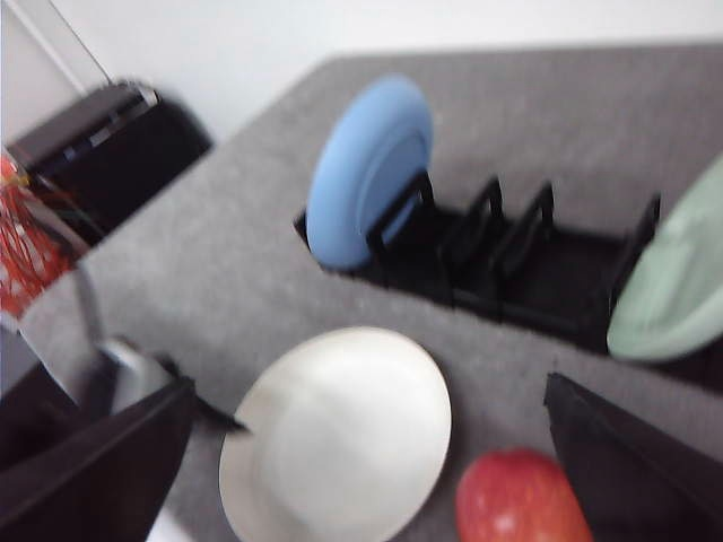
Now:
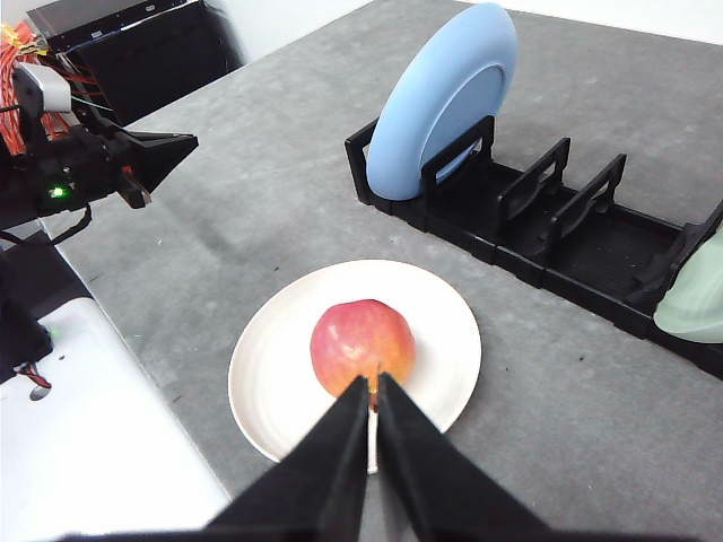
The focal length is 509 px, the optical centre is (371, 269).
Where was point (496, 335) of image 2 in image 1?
[468, 381]
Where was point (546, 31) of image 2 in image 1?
[473, 64]
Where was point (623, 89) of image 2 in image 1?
[551, 106]
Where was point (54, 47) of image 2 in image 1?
[35, 176]
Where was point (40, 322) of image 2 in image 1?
hidden
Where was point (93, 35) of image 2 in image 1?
[67, 157]
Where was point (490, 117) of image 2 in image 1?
[423, 171]
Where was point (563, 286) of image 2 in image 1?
[521, 318]
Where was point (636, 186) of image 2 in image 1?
[578, 201]
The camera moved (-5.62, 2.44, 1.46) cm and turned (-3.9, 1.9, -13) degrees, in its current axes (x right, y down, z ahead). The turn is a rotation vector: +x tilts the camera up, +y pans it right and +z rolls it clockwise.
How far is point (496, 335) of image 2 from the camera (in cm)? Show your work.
Same point in image 1: (468, 381)
Lens distortion: small
With the camera's turn undone = (468, 381) rotated by (3.9, -1.9, 13) degrees = (426, 362)
Shift in x = 426 - 496 = -70 px
Pixels from centre = 426 - 371 = 55 px
Depth = (focal length * move right - pixels from centre * move ahead) / shift = (509 * (-5.62) - 55 * 1.46) / (-70) = (-2860.58 - 80.3) / (-70) = -2940.88 / (-70) = 42.0 cm
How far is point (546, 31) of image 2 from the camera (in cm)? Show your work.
Same point in image 1: (473, 64)
Lens distortion: small
With the camera's turn undone = (473, 64) rotated by (3.9, -1.9, 13) degrees = (507, 52)
Shift in x = 507 - 546 = -39 px
Pixels from centre = 507 - 371 = 136 px
Depth = (focal length * move right - pixels from centre * move ahead) / shift = (509 * (-5.62) - 136 * 1.46) / (-39) = (-2860.58 - 198.56) / (-39) = -3059.14 / (-39) = 78.4 cm
